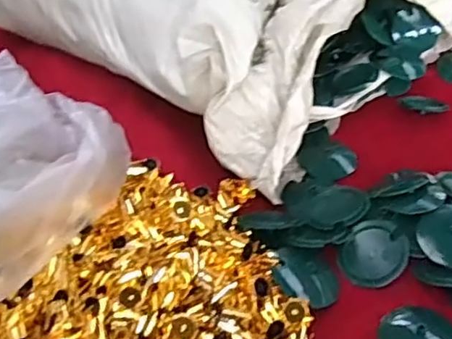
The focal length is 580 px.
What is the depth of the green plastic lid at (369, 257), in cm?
61.8
